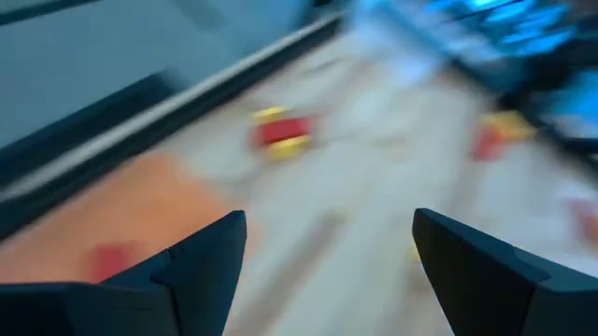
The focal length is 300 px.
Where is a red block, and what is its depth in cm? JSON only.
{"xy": [273, 132], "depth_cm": 38.0}
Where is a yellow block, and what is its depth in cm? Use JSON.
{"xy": [287, 148], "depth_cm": 38.2}
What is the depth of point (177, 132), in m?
0.366
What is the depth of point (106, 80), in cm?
135.5
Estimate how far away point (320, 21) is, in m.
0.570
